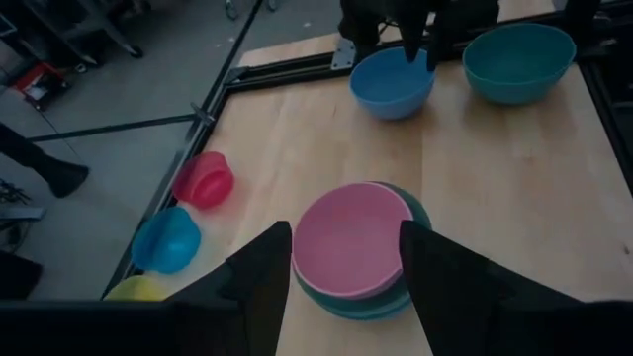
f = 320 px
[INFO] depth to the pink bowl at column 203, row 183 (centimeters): 64.1
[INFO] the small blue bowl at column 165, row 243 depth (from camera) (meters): 0.583
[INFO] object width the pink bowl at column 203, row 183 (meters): 0.114
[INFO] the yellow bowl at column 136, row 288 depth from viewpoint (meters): 0.513
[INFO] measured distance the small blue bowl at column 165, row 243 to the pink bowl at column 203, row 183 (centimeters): 13.4
